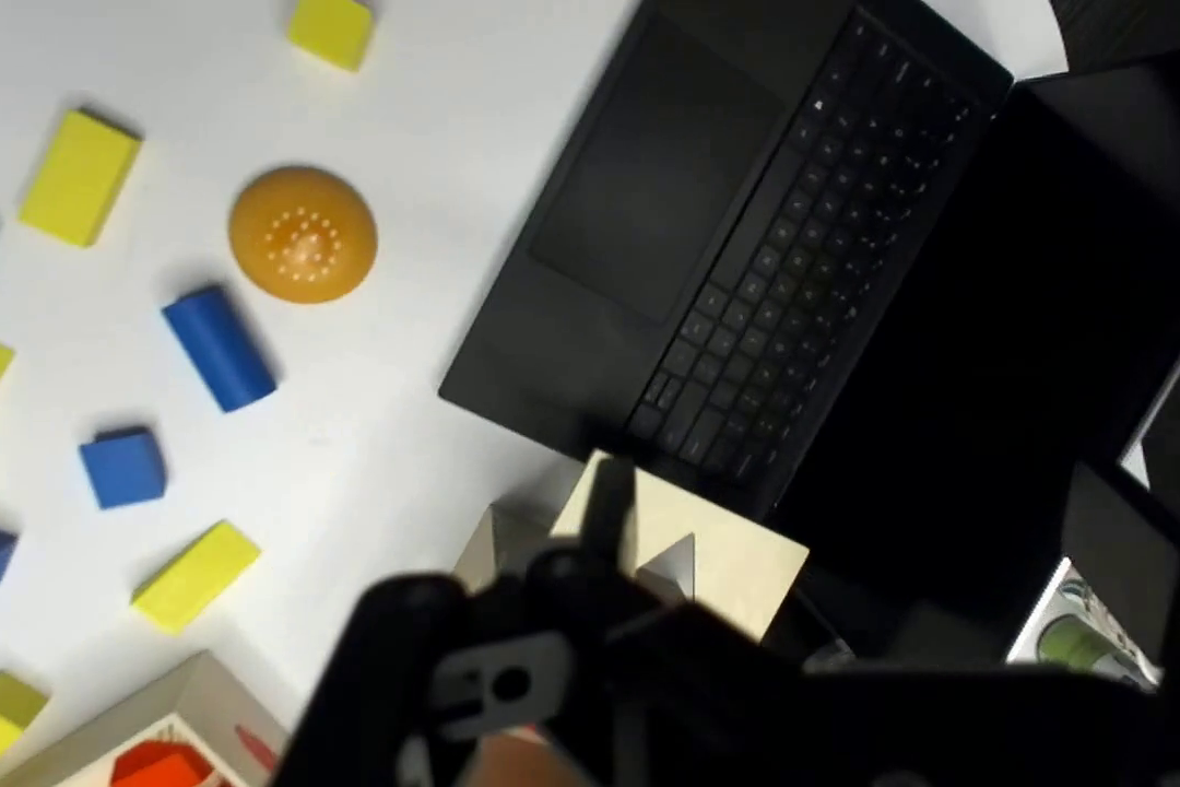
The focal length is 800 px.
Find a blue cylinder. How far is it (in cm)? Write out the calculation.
Pixel: (204, 320)
Edge pixels: (189, 295), (250, 402)
Apparent size = √((250 − 189)² + (402 − 295)²) = 123 px
Real size ≈ 6.0 cm
Depth = focal length × real size / apparent size = 800 × 6.0 / 123 = 39.0 cm
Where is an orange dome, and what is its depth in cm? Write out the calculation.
Pixel: (302, 227)
Edge pixels: (274, 294), (333, 176)
Apparent size = √((333 − 274)² + (294 − 176)²) = 132 px
Real size ≈ 6.9 cm
Depth = focal length × real size / apparent size = 800 × 6.9 / 132 = 41.8 cm
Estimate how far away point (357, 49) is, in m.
0.396
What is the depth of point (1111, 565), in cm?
14.2
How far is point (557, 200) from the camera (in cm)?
45.2
